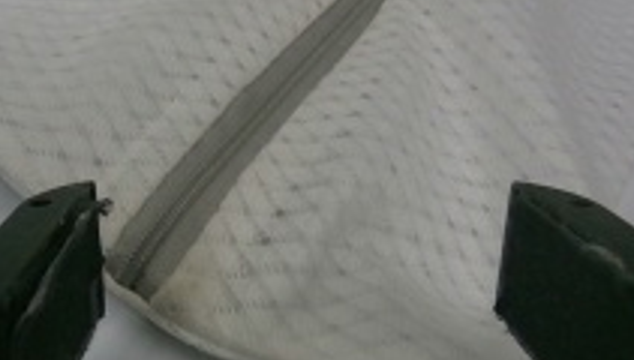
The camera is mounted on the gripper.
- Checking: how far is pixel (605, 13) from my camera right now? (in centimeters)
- approx. 21.9 cm
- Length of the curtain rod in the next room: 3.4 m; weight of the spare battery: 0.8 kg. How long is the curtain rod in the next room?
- The curtain rod in the next room is 3.4 m long.
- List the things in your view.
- Pale textured fabric, a grey zipper and two dark gripper fingers.
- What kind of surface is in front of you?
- Pale, textured fabric
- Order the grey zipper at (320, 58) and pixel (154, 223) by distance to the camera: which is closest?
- pixel (154, 223)
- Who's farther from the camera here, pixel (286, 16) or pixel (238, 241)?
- pixel (286, 16)
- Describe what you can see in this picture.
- A grey zipper runs diagonally across a pale, patterned piece of fabric, with two dark gripper fingers at the left and right edges.
